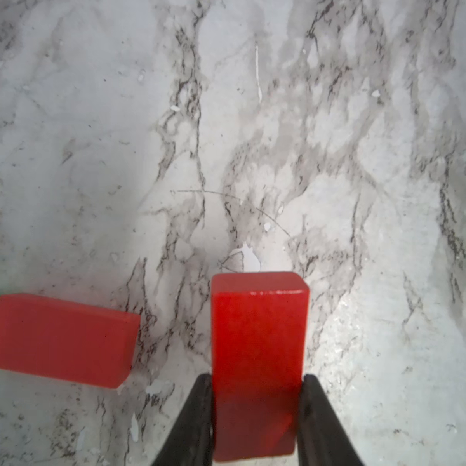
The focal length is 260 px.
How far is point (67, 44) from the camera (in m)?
0.148
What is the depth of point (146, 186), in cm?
14.4
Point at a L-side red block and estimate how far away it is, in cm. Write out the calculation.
Location: (259, 303)
Edges: (213, 367), (302, 366)
Apparent span = sqrt((302 - 213)^2 + (367 - 366)^2) = 89 px
True span ≈ 2.7 cm
Distance from the camera = focal length * true span / apparent span = 260 * 2.7 / 89 = 7.9 cm
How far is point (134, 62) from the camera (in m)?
0.150
